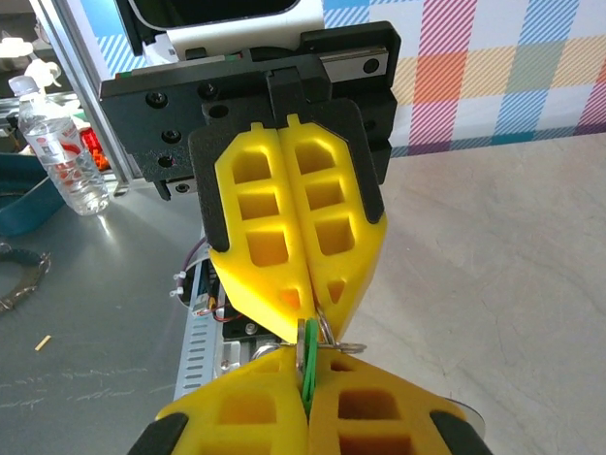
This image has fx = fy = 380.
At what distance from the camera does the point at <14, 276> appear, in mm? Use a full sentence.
The depth of the point at <14, 276> is 557 millimeters.

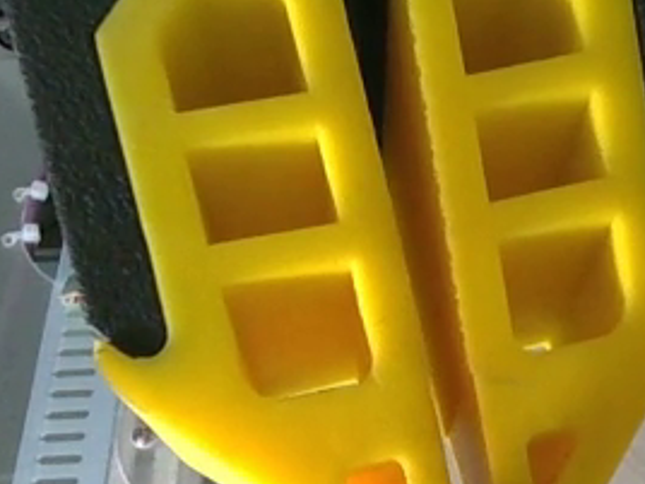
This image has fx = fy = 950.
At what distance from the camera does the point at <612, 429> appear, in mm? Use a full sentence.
The depth of the point at <612, 429> is 79 millimeters.

